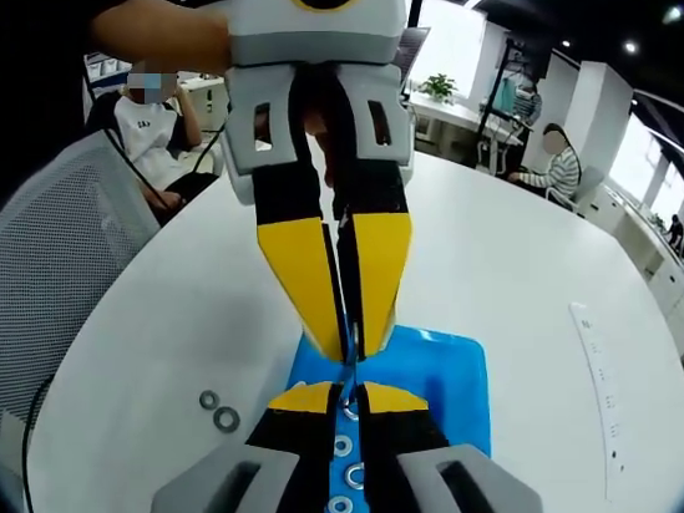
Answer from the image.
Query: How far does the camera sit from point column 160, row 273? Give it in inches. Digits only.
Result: 9.0
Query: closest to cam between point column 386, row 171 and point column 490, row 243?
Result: point column 386, row 171
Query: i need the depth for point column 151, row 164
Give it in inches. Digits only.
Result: 25.7
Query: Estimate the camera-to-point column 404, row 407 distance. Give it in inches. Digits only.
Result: 3.1
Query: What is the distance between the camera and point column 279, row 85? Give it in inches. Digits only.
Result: 3.7
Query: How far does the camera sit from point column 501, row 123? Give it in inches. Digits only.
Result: 62.9
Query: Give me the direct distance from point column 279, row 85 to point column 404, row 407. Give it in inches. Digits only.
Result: 5.4
